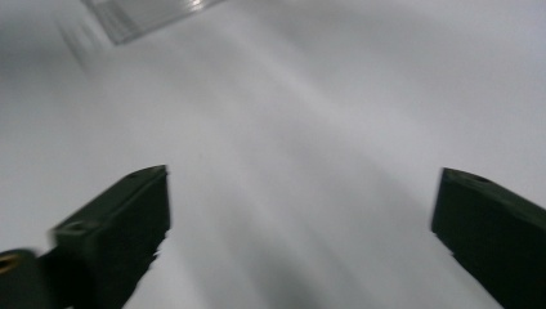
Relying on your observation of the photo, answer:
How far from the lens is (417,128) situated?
0.600 feet

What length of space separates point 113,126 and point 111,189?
0.15m

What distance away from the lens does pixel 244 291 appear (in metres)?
0.14

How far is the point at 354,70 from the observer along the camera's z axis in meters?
0.22

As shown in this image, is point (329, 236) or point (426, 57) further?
point (426, 57)

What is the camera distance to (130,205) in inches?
2.70

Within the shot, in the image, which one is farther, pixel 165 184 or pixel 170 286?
pixel 170 286

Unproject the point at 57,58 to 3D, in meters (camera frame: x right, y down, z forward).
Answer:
(-0.202, -0.090, 0.261)

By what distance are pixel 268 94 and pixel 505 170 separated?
15.7cm

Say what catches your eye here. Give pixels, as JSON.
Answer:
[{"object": "clear tray", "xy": [142, 17]}]

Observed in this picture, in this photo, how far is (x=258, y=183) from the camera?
0.554 feet

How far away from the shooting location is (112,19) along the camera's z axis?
28.9 cm

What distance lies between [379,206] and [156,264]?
124 millimetres

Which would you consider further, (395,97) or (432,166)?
(395,97)

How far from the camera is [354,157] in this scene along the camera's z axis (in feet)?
0.57

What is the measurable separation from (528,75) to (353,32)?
0.438ft

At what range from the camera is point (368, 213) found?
0.15 metres

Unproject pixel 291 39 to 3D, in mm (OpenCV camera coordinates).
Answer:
(17, -103, 249)
